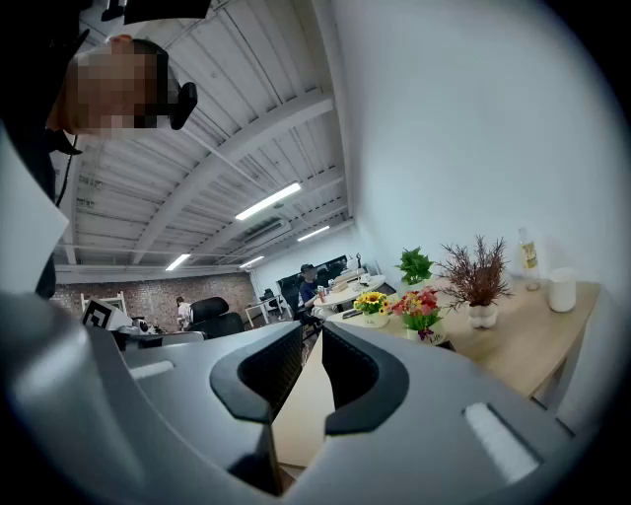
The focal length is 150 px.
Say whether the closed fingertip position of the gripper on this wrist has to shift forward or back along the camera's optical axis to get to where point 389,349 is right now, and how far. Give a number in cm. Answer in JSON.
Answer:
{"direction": "back", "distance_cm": 4.8}

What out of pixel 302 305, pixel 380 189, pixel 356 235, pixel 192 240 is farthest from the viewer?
pixel 356 235

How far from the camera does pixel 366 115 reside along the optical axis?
3.887 ft

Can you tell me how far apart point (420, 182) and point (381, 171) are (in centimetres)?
72.6

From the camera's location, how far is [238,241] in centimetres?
436.5

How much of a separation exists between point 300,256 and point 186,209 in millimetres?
3335

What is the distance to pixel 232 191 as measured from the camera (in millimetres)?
2457

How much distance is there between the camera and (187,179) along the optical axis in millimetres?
1594

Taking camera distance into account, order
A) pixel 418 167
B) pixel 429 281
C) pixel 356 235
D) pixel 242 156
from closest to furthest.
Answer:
pixel 429 281
pixel 418 167
pixel 242 156
pixel 356 235

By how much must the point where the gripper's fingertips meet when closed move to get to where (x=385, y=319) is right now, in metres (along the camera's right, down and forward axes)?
(0.358, 0.292, 0.533)

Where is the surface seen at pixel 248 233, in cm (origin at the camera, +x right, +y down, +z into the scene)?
(-194.9, -44.7, 424.2)

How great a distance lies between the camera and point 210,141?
55.80 inches

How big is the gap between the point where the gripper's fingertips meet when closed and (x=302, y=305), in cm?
230.1

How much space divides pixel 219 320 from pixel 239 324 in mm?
193

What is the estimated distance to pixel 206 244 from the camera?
347.9cm

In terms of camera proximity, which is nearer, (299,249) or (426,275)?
(426,275)

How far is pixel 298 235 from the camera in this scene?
4.76m

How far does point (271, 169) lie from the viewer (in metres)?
2.41

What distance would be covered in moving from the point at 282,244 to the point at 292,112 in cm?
382.0

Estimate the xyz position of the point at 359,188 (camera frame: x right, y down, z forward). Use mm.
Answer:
(950, -1235, 2897)

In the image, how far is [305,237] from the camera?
15.405ft

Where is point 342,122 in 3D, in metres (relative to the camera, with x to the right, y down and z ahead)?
(0.370, -1.608, 1.552)

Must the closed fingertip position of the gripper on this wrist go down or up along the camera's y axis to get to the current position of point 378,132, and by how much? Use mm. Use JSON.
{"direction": "up", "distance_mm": 1215}

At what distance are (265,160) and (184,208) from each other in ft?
5.63

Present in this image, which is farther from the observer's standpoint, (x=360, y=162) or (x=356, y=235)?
(x=356, y=235)

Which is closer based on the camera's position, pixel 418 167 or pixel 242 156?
pixel 418 167

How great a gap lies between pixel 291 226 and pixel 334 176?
2.13 m
